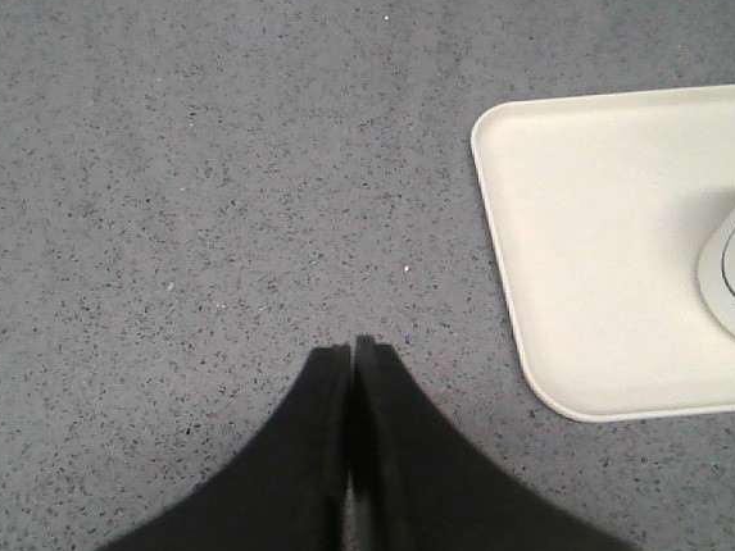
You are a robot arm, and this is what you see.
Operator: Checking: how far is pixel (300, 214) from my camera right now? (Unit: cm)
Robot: 40.6 cm
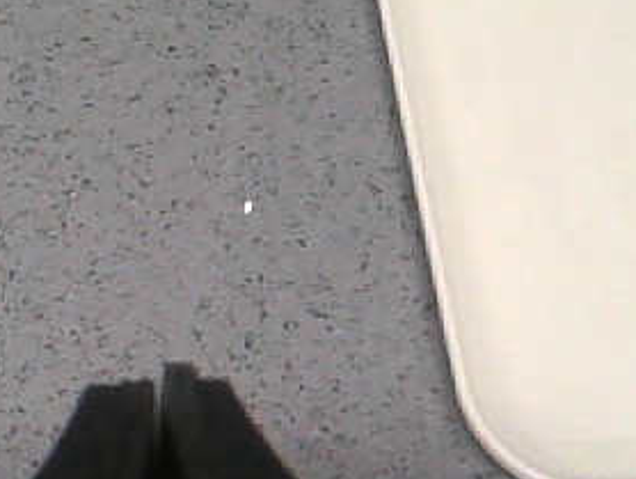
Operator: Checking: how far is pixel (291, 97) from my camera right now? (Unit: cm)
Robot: 38.9 cm
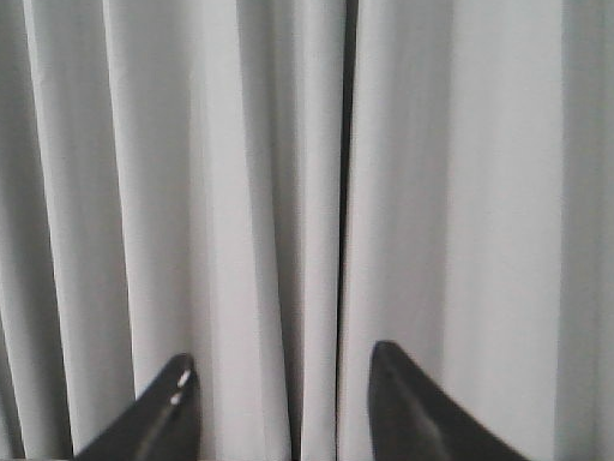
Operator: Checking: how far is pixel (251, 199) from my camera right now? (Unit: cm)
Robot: 64.7 cm
